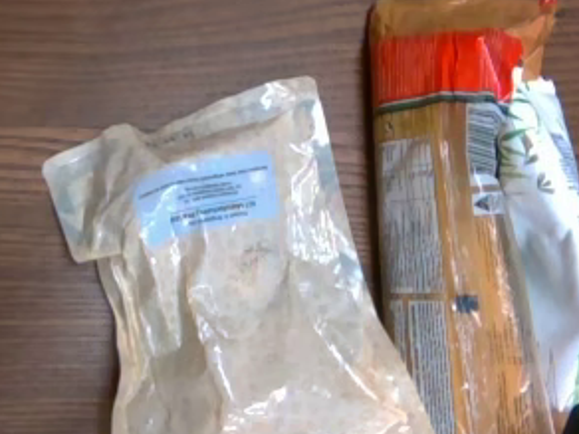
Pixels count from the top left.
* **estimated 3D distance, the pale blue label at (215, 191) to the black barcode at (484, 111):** 5 inches
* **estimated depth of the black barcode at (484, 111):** 12 inches
